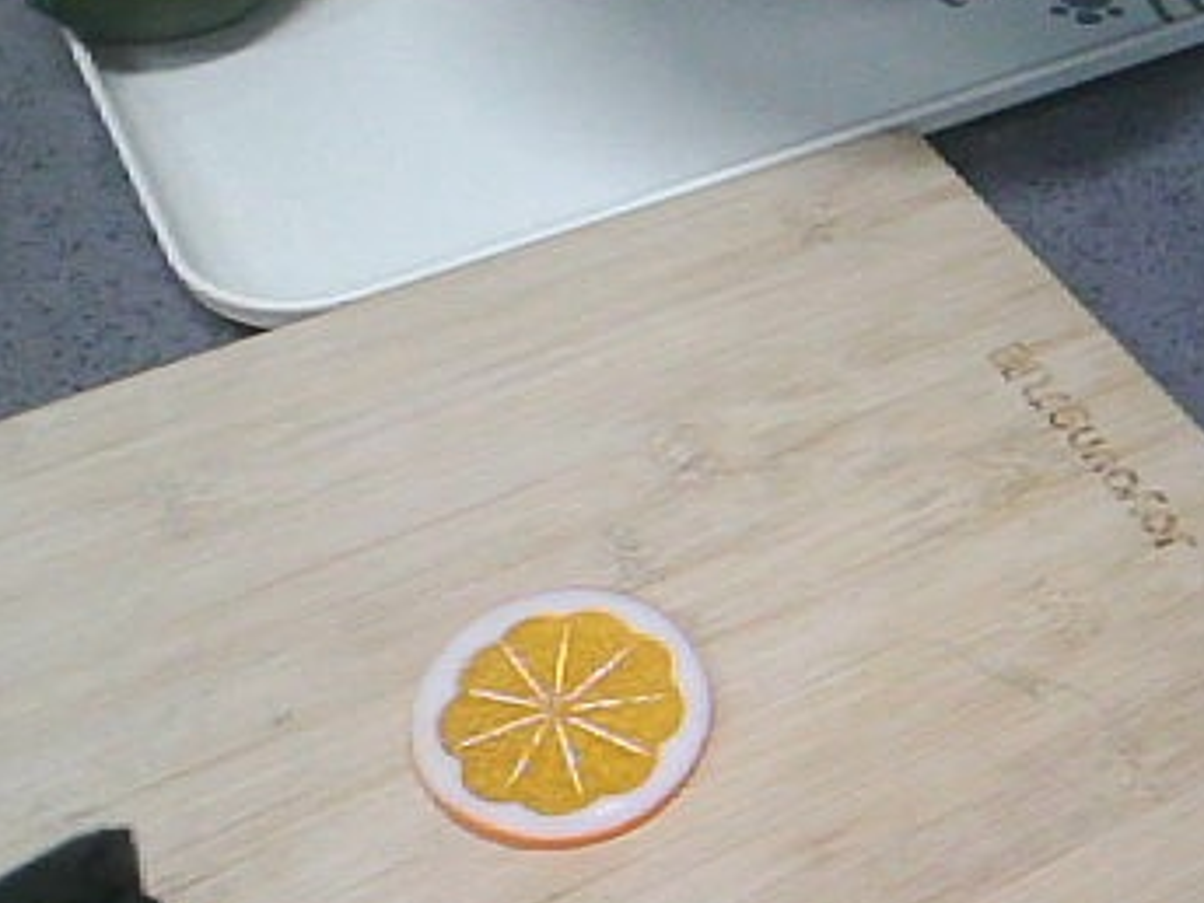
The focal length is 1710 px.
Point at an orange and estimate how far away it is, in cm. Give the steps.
Location: (565, 708)
Edges: (414, 717), (708, 717)
Size in the image = 708 - 414 = 294 px
True size ~ 5.6 cm
Depth = focal length * true size / size in the image = 1710 * 5.6 / 294 = 32.6 cm
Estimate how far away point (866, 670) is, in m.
0.343
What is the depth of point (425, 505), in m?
0.367
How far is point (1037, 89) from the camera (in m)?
0.473
